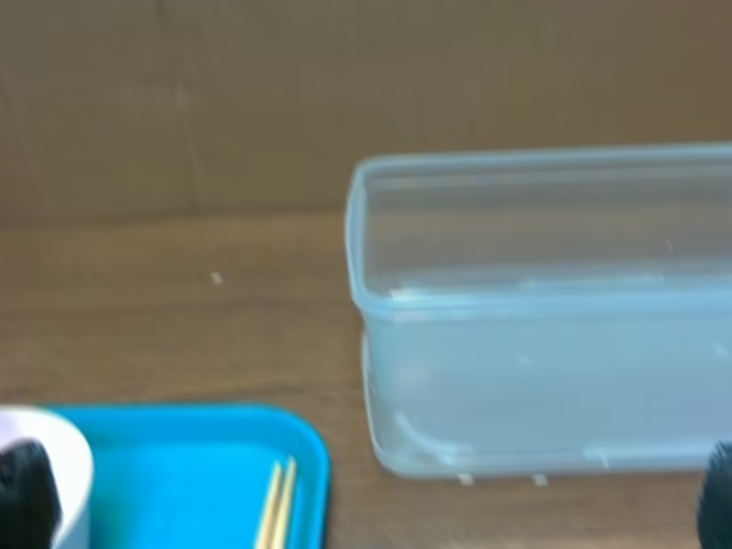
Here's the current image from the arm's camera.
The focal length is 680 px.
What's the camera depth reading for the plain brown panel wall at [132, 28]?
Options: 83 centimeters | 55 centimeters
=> 55 centimeters
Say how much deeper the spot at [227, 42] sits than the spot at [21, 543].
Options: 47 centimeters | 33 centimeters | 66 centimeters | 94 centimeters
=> 47 centimeters
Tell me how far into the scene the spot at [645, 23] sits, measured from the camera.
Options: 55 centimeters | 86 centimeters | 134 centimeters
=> 55 centimeters
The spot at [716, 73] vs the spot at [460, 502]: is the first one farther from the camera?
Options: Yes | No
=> Yes
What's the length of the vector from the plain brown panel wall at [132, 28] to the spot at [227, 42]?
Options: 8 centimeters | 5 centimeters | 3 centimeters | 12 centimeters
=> 8 centimeters
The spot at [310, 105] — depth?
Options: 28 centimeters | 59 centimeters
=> 59 centimeters
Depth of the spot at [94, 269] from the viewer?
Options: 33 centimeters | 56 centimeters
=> 56 centimeters
